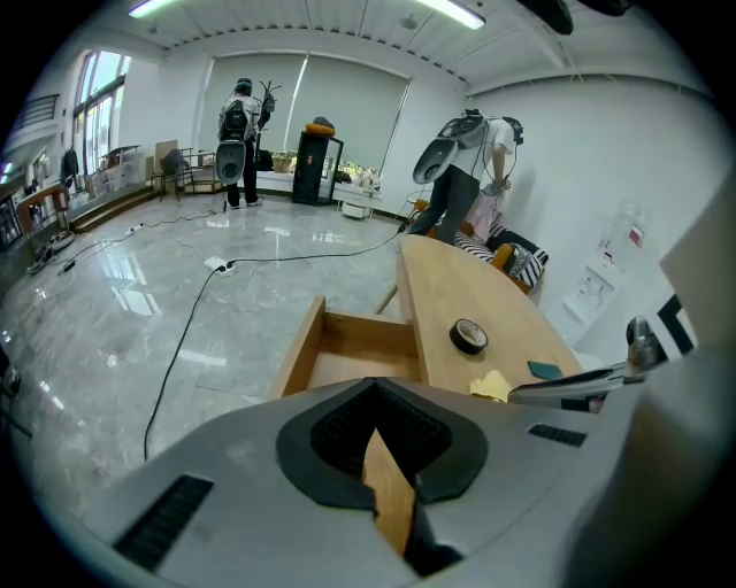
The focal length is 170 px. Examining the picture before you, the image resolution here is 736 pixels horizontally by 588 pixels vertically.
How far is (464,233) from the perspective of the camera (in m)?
1.723

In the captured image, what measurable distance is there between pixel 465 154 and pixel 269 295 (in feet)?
5.208

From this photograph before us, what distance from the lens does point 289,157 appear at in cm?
226.9

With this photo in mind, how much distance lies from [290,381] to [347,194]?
3.034 meters

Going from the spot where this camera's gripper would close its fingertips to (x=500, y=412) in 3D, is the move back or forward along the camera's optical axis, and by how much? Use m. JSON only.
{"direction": "back", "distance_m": 0.058}

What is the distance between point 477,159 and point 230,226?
2094 millimetres

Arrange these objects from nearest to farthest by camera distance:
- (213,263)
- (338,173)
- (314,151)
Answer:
(213,263) → (314,151) → (338,173)

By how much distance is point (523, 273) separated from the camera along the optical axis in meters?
1.056

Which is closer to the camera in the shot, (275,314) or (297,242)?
(275,314)

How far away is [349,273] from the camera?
114.4 centimetres

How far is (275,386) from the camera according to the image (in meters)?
0.160

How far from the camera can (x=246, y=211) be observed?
160.4 cm

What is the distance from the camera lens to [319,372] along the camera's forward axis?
262 millimetres

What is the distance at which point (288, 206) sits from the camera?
2091 millimetres

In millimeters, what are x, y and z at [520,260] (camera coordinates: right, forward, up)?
(1036, 991, 235)

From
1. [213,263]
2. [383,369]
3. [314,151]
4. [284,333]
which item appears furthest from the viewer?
[314,151]

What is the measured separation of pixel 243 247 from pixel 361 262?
0.879 m

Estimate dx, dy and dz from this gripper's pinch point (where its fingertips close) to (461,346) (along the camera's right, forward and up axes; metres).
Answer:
(0.114, 0.106, -0.019)

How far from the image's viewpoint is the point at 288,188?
7.994 ft

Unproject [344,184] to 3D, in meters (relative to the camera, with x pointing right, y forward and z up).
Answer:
(-0.451, 2.524, 1.774)

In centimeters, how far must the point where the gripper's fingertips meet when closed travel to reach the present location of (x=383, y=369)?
19.9

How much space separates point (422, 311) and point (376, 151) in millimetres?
3300

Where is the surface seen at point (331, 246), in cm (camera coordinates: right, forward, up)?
(-34.1, 141.3, 39.9)

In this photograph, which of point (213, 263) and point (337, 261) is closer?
point (213, 263)

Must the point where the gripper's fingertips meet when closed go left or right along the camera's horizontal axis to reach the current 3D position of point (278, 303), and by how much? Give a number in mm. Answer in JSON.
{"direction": "left", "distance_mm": 452}

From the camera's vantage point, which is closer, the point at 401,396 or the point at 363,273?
the point at 401,396

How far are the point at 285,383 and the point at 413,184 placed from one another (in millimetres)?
3415
